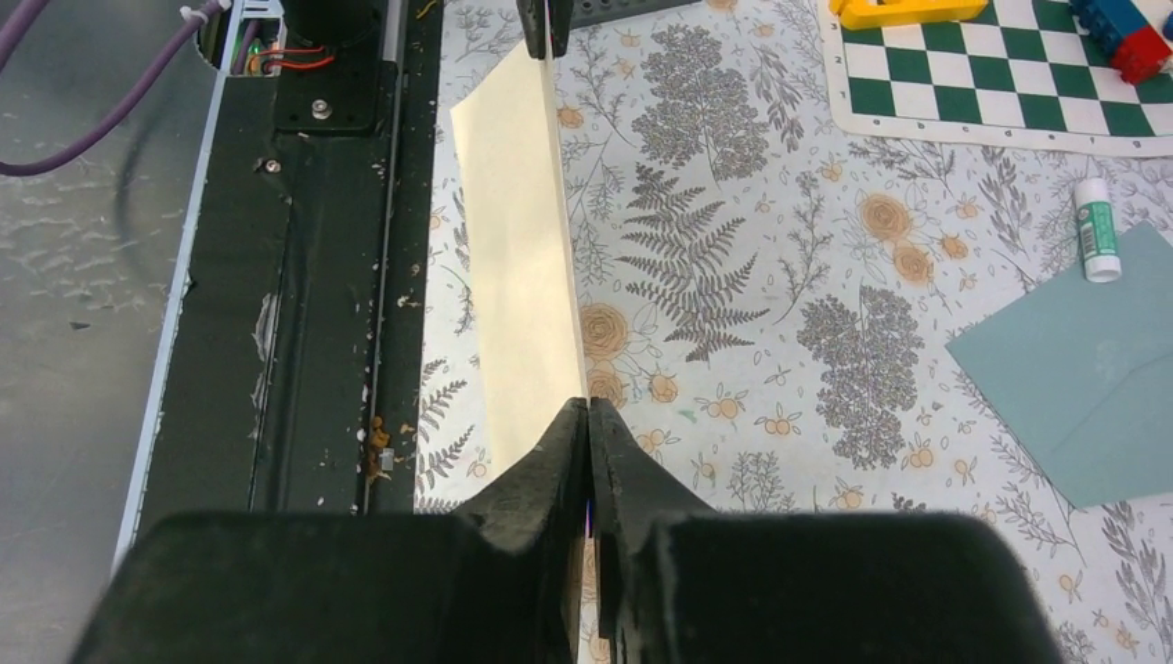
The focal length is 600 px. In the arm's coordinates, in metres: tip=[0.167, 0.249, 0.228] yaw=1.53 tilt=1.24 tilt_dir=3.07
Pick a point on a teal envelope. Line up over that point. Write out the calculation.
Teal envelope: pixel (1064, 358)
Spot straight below the gripper: (564, 503)
Gap right in the picture ≈ 0.351 m
Gap up in the picture ≈ 0.098 m
Picture right, in the arm's axes = (cos(yaw), sin(yaw)) = (cos(1.53), sin(1.53)) = (0.041, 0.999)
Picture up, in the arm's axes = (-sin(yaw), cos(yaw)) = (-0.999, 0.041)
Move = gap right · picture right + gap up · picture up = 0.351 · (0.041, 0.999) + 0.098 · (-0.999, 0.041) = (-0.084, 0.355) m
New position = tip + move = (0.167, 0.249) + (-0.084, 0.355) = (0.083, 0.604) m
Length of the move = √((-0.084)² + 0.355²) = 0.365 m
Lined up to begin with (within 0.02 m)? 0.365 ≥ 0.02, so no
